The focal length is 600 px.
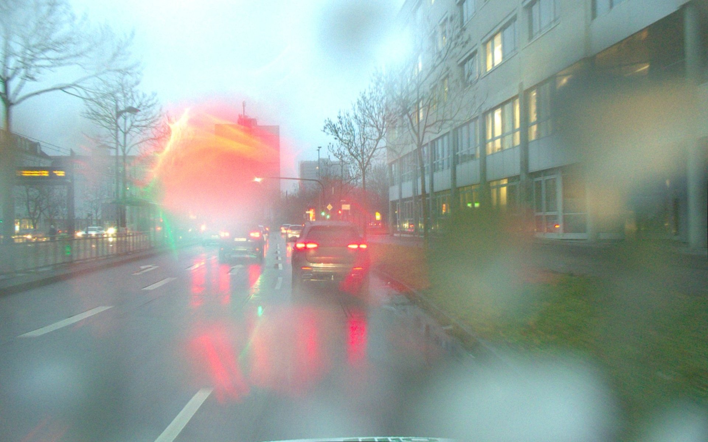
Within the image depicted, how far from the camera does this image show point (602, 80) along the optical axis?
84.5 ft

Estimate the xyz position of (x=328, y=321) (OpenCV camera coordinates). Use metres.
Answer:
(-0.69, 2.19, 13.14)

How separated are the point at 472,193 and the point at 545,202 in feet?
30.9

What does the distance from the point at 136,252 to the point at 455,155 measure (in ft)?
63.8

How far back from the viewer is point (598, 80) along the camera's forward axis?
2577cm

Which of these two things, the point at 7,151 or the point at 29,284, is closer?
the point at 29,284

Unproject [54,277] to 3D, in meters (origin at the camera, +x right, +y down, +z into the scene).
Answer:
(-8.10, 1.52, 15.80)

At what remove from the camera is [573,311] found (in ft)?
26.6

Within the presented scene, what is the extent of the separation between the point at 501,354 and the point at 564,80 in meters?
21.2

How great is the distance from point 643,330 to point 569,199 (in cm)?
1800

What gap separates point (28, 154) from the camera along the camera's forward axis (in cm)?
1664

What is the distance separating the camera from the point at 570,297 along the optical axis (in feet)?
30.8

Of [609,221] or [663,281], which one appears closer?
[663,281]

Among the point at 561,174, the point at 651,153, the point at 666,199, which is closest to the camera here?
the point at 651,153

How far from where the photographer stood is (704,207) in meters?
15.9

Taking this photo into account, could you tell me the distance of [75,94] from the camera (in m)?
17.6

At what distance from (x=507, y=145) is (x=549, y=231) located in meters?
5.73

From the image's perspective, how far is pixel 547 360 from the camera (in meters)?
6.06

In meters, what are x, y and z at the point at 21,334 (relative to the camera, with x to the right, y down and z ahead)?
(-4.69, 1.55, 8.26)

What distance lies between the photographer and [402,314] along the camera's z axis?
43.2 ft

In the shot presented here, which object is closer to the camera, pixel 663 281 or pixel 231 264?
pixel 663 281

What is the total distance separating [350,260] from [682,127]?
10.3m

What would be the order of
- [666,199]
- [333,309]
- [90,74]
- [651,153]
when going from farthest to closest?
1. [666,199]
2. [651,153]
3. [90,74]
4. [333,309]
